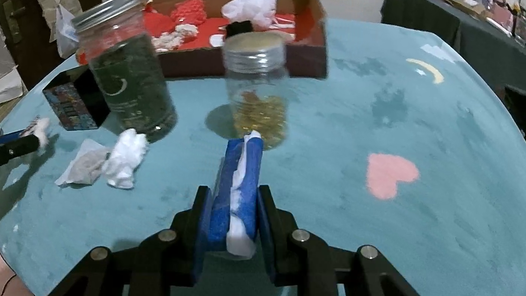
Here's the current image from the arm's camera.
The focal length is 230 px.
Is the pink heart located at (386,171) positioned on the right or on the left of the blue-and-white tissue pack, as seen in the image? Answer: Right
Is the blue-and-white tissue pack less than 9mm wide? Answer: No
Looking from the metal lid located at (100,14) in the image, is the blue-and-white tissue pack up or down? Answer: Down
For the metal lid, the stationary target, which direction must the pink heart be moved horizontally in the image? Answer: Left
